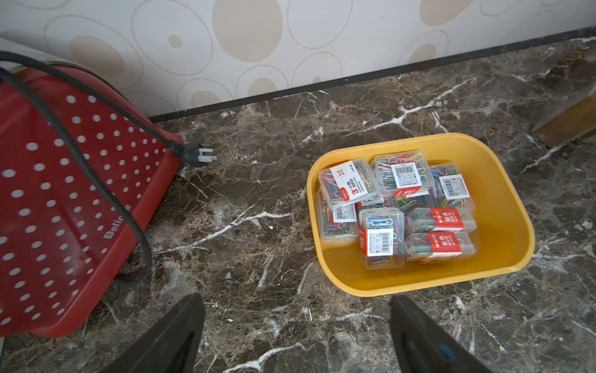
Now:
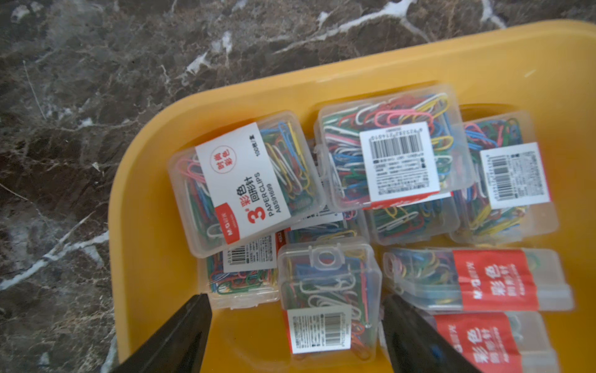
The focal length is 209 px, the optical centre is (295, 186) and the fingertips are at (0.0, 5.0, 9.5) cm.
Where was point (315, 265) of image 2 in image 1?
[376, 215]
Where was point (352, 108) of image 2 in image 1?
[386, 157]
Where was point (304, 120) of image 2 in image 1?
[368, 161]
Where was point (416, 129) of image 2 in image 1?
[411, 164]
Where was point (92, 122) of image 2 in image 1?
[257, 161]
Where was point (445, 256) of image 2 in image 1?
[427, 210]
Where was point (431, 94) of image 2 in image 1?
[415, 153]
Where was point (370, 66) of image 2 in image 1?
[392, 143]
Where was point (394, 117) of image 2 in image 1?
[402, 160]
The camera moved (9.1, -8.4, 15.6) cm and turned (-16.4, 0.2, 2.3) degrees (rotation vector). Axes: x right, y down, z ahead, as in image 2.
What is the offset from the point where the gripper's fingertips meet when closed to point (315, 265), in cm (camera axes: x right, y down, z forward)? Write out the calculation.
Same point in image 1: (376, 215)
Lens distortion: small
Corrected for the turn = (376, 215) rotated by (16.4, -0.2, -2.3) degrees = (375, 151)
Disparity in y = 151 - 265 = -114 px
Pixels from centre = 151 - 186 = -35 px
Depth = (focal length × move down - pixels from centre × move ahead) / disparity = (209 × (-8.4) - (-35) × 15.6) / (-114) = (-1755.6 - (-546)) / (-114) = -1209.6 / (-114) = 10.6 cm
Right of the camera ≈ 1.0 cm
Down from the camera ≈ 3.8 cm
Offset = (right, down, depth) - fingertips = (1.0, 3.8, 10.6) - (0.0, 5.0, 9.5) = (1.0, -1.2, 1.1) cm
Between the fingers? no
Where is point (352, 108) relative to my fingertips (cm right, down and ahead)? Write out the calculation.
Same point in image 1: (386, 157)
Lens distortion: small
Corrected for the turn = (386, 157) rotated by (16.4, -0.2, -2.3) degrees = (391, 88)
Disparity in x = 391 - 352 = 39 px
Pixels from centre = 391 - 295 = 96 px
Depth = (focal length × move right - pixels from centre × move ahead) / disparity = (209 × 9.1 - 96 × 15.6) / 39 = (1901.9 - 1497.6) / 39 = 404.3 / 39 = 10.4 cm
Right of the camera ≈ 2.8 cm
Down from the camera ≈ -3.6 cm
Offset = (right, down, depth) - fingertips = (2.8, -3.6, 10.4) - (0.0, 5.0, 9.5) = (2.8, -8.6, 0.9) cm
Between the fingers? no
